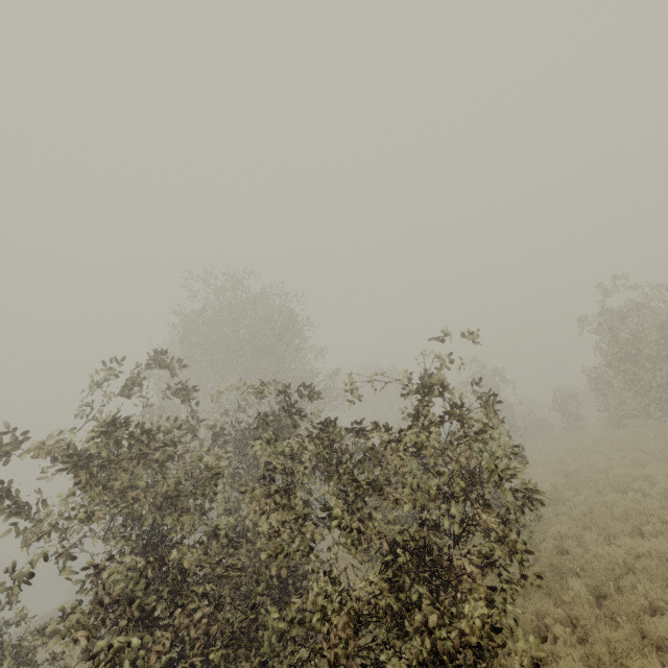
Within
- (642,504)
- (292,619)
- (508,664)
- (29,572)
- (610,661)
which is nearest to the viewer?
(29,572)

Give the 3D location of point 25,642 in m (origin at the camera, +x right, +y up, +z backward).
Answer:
(-6.11, -6.11, -6.62)

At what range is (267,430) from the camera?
29.7 ft

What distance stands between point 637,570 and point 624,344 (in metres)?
11.9

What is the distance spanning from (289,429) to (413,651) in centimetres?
532

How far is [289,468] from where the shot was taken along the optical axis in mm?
5949

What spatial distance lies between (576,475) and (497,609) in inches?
539

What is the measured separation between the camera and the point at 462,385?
27469mm

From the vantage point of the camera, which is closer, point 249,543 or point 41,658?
point 249,543

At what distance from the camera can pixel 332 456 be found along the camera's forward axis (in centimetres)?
659

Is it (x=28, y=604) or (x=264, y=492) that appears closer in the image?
(x=264, y=492)

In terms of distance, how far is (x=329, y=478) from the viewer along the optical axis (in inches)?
247

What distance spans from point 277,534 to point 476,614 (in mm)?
2668

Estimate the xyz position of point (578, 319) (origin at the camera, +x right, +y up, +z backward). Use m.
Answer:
(14.38, 0.83, -19.62)

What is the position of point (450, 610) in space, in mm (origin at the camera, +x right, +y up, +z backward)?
(1560, -3700, -4477)

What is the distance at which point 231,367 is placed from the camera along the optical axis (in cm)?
2189

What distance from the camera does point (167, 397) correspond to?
24.0 feet

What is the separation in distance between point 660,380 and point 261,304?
20.3 m

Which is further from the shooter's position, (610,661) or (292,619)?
(610,661)

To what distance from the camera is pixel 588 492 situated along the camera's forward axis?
12.1 m

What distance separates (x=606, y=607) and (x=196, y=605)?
7.94 m

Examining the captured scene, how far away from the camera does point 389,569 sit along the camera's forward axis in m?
4.94

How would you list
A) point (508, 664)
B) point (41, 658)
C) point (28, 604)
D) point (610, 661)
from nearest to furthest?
point (610, 661) → point (508, 664) → point (41, 658) → point (28, 604)
